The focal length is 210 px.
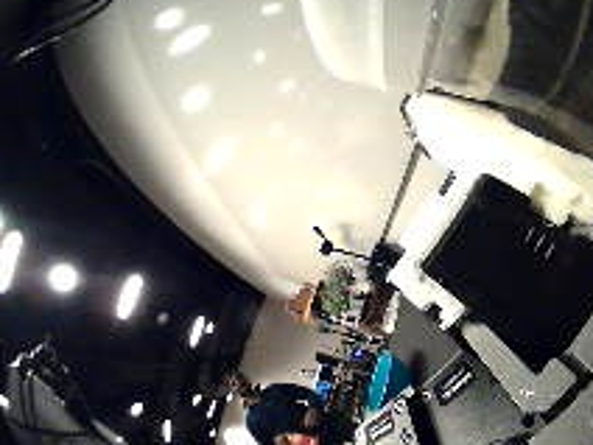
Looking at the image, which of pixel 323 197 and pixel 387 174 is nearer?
pixel 387 174

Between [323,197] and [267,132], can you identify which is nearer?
[267,132]

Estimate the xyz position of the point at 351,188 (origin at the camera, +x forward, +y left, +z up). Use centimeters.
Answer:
(102.3, -26.0, 16.8)

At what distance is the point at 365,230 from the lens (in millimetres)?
1262

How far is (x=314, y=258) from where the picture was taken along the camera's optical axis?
6.712 ft

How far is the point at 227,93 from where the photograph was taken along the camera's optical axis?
2.910ft

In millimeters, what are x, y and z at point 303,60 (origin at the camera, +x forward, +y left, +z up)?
(616, 7, 529)

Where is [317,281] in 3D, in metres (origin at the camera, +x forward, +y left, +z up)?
(2.851, -0.266, -0.798)

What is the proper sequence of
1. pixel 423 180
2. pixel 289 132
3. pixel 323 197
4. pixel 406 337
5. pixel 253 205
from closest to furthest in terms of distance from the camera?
pixel 406 337, pixel 423 180, pixel 289 132, pixel 323 197, pixel 253 205

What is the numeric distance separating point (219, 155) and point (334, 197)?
759 mm

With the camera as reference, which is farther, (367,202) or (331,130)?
(367,202)

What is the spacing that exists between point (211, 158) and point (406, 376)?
1.525m

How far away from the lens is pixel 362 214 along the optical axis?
1.145 meters

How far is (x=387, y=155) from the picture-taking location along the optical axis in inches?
29.97

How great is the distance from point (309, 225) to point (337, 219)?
0.276m

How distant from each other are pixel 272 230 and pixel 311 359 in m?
4.555

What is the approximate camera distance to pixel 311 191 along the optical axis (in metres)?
1.199

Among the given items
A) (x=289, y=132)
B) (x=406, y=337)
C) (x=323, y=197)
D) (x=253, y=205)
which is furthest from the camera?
(x=253, y=205)

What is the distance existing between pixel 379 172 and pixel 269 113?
1.725ft

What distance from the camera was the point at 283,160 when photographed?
1095 millimetres

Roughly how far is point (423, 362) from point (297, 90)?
3.044 ft

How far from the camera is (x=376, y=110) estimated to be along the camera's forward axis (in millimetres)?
643

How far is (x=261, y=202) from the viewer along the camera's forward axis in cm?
157.3
